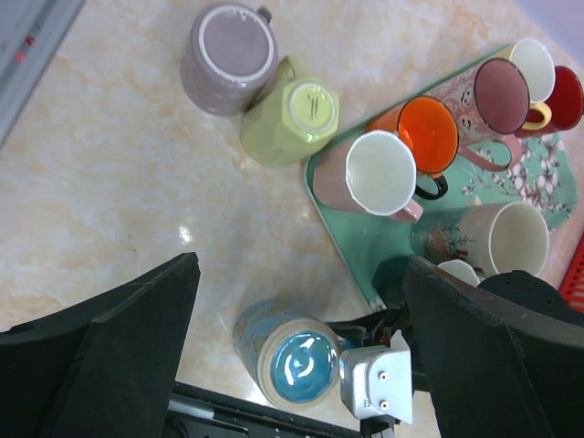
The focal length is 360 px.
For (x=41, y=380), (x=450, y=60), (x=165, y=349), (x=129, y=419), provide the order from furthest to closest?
1. (x=450, y=60)
2. (x=165, y=349)
3. (x=129, y=419)
4. (x=41, y=380)

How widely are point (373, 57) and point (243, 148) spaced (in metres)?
0.225

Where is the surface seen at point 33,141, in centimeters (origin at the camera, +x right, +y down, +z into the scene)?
(-25.6, -7.6, 34.3)

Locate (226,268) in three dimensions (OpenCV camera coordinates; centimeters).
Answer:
(-8.0, 5.6, 41.0)

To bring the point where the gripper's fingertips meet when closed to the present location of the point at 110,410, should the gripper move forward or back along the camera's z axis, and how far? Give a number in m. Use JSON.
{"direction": "back", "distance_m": 0.065}

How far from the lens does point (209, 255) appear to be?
403mm

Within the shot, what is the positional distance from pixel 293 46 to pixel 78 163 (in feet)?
0.918

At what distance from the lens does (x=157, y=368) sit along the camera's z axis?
0.109 meters

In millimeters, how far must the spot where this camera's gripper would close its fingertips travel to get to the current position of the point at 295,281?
297

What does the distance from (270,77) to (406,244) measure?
0.951ft

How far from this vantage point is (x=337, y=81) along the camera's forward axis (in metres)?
0.460

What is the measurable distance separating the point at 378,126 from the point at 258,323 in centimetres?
26.6

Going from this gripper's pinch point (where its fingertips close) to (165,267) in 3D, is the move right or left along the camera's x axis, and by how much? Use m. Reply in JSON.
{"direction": "left", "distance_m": 0.047}

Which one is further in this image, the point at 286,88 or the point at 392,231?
the point at 392,231

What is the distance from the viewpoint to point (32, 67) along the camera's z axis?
0.360 metres

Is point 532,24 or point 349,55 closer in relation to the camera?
point 349,55

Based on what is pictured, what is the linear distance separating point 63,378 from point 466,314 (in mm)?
92

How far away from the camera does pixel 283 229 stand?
0.435 m

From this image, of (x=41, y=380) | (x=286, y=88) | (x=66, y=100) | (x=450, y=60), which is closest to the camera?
(x=41, y=380)

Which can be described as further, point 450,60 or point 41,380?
point 450,60

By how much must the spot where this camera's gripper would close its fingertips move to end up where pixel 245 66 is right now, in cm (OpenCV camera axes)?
(-4.8, -16.2, 18.2)

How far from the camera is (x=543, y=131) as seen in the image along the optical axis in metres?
0.499

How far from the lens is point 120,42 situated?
370 mm

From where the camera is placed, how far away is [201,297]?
0.400 m

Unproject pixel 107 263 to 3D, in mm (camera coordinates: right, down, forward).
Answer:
(-196, 45, 366)

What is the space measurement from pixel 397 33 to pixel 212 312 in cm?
44.5

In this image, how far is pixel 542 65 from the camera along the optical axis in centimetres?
45.3
